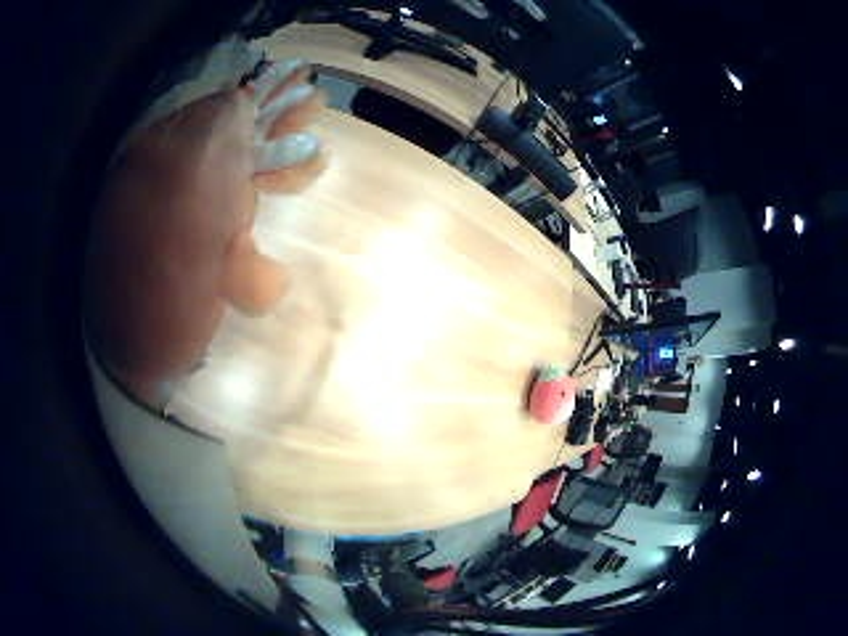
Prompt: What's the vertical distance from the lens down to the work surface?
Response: 279 mm

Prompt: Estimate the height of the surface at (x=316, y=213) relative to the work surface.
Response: 0 mm

